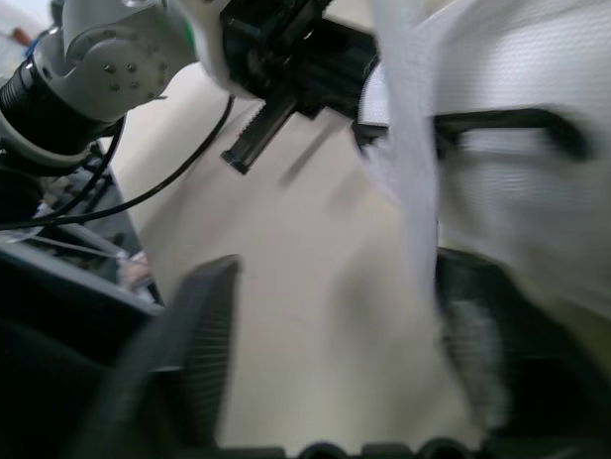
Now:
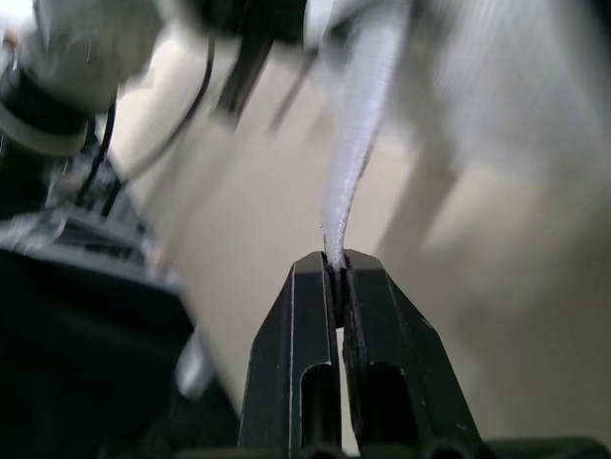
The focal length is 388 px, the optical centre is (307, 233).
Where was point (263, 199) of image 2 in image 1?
[273, 254]
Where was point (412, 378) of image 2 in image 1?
on the gripper
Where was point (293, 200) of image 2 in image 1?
[306, 262]
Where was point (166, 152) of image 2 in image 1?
[171, 183]
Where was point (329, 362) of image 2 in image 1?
on the gripper
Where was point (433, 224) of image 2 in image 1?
hidden
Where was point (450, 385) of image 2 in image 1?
on the gripper
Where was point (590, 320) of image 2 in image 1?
out of view
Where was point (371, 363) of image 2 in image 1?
on the gripper
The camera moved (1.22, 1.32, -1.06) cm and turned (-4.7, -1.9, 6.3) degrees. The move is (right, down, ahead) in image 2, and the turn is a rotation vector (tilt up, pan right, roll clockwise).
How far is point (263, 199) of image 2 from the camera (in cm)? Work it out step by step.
Same point in image 1: (273, 254)
Lens distortion: small
With the camera's turn undone = (273, 254) rotated by (4.7, 1.9, -6.3) degrees = (287, 225)
Parallax in y = 225 − 199 = 26 px
Pixels from centre = 225 − 233 = -8 px
Depth = (focal length × move down − pixels from centre × move ahead) ÷ parallax = (388 × 1.32 − (-8) × (-1.06)) ÷ 26 = (512.16 − 8.48) ÷ 26 = 503.68 ÷ 26 = 19.4 cm
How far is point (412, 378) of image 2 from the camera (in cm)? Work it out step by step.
Same point in image 1: it moves with the camera, so can't triangulate
Estimated depth ≈ 6.2 cm
